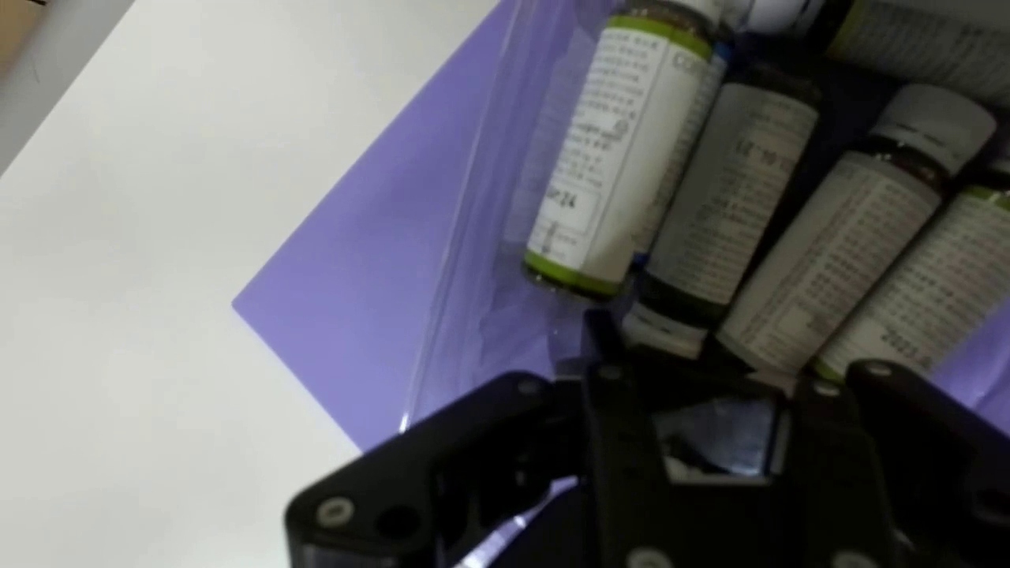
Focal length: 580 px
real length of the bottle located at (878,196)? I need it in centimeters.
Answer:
Best guess, 7.7 cm.
